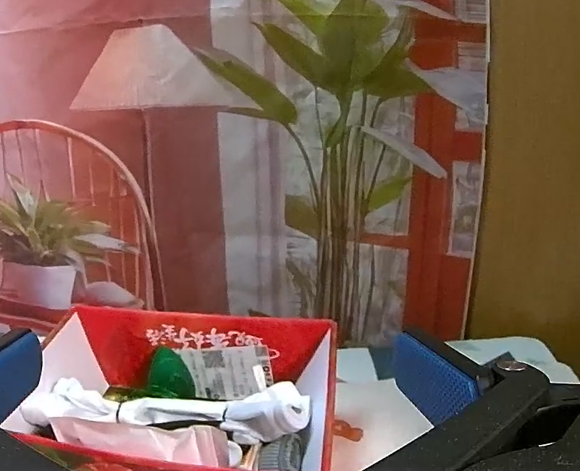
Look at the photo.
The spot at column 409, row 192 has a depth from the camera of 0.775 m.
The white cloth at column 273, row 412 sits 0.443 m from the camera.
Between the spot at column 389, row 283 and the spot at column 337, row 444, the nearer to the camera turns out to be the spot at column 337, row 444.
The spot at column 56, row 166 lies at roughly 0.781 m from the camera.
The estimated depth of the spot at column 426, row 234 from the camera is 0.797 m.
When the spot at column 92, row 301 and the spot at column 328, row 103 are compared by camera distance, the farther is the spot at column 92, row 301.
